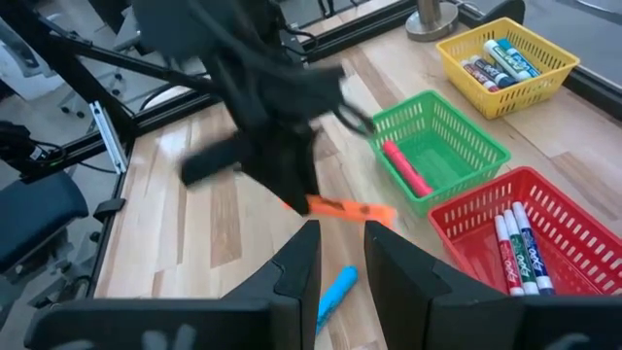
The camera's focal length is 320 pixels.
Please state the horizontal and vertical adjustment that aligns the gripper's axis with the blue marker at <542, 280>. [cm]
To face the blue marker at <542, 280> head-on, the hand should translate 19.4 cm to the right and 12.8 cm down.
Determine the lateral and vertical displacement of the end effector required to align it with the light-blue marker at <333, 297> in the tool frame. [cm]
The sideways and vertical offset from the gripper's axis to the light-blue marker at <333, 297> is 1.1 cm to the right and 17.6 cm down.
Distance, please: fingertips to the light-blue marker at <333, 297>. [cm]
Straight-line range from the fingertips to the light-blue marker at <333, 297>: 24.2 cm.
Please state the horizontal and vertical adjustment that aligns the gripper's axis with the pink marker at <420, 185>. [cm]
To center the pink marker at <420, 185> on the tool axis, the gripper moves 11.6 cm to the right and 8.5 cm down.
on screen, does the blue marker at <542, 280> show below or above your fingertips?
In the photo, the blue marker at <542, 280> is below the fingertips.
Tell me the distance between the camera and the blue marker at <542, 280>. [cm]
The blue marker at <542, 280> has a depth from the camera of 27.7 cm.
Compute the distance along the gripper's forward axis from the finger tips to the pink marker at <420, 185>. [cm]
Only counting the approach direction, the pink marker at <420, 185> is forward of the fingertip plane by 25.0 cm.
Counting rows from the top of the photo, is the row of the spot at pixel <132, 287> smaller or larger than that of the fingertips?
The row number is larger for the spot at pixel <132, 287>.
